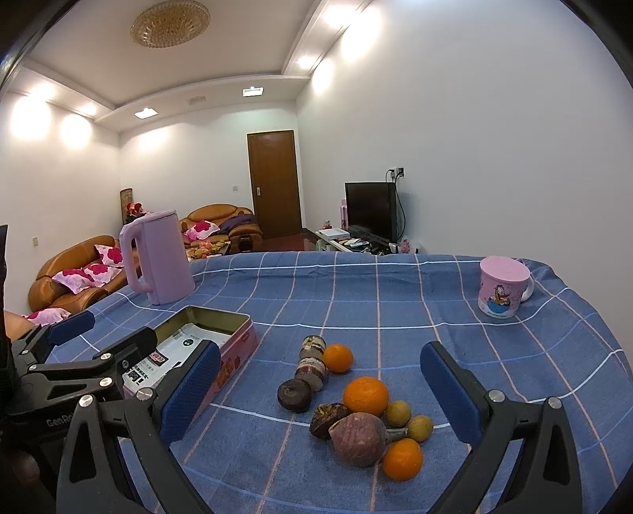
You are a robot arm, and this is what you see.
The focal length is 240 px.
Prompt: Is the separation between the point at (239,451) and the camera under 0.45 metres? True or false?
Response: true

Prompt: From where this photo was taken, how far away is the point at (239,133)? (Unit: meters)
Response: around 3.76 metres

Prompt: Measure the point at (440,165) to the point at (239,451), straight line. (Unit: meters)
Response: around 1.54 metres

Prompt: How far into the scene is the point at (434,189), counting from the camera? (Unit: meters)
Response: around 1.33 metres

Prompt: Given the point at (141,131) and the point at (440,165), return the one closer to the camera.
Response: the point at (440,165)

